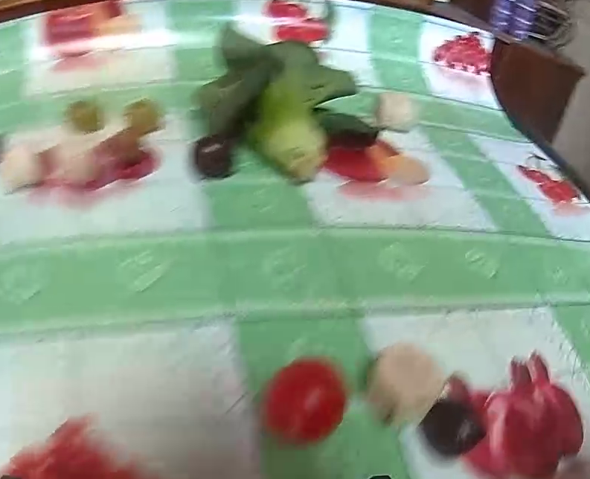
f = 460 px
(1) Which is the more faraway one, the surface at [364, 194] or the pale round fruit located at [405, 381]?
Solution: The surface at [364, 194] is farther.
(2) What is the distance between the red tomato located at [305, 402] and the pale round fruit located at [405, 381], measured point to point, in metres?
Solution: That's roughly 0.04 metres.
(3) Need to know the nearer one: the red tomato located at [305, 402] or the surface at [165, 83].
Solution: The red tomato located at [305, 402] is in front.
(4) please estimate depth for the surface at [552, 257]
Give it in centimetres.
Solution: Looks like 29 centimetres.
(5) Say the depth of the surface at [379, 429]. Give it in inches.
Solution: Somewhere near 7 inches.
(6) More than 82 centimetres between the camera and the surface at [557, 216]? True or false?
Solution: False
